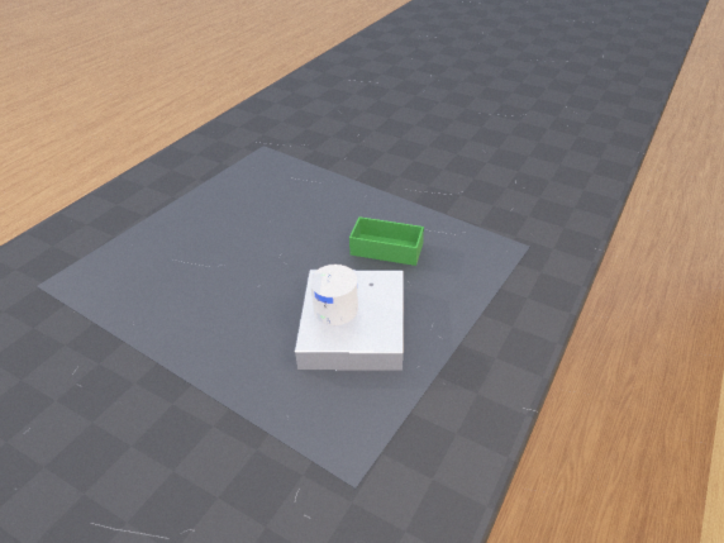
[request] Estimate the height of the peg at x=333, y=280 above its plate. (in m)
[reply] Around 0.035 meters.
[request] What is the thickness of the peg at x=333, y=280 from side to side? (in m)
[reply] Around 0.040 meters.
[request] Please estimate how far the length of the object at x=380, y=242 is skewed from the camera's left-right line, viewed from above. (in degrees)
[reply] Around 16 degrees.
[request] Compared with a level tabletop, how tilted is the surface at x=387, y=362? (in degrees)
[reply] Around 90 degrees.
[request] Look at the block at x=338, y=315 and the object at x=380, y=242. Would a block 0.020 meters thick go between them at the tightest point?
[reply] Yes.
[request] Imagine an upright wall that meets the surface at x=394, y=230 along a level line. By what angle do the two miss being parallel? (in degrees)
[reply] Around 1 degree.
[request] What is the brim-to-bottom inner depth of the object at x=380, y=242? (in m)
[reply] Around 0.022 meters.
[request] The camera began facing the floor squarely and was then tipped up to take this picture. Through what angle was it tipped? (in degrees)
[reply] Around 48 degrees.
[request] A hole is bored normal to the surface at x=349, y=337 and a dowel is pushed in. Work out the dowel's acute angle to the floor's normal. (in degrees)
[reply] Around 0 degrees.
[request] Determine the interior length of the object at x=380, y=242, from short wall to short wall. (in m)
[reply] Around 0.068 meters.
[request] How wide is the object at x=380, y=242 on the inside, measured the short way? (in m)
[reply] Around 0.033 meters.
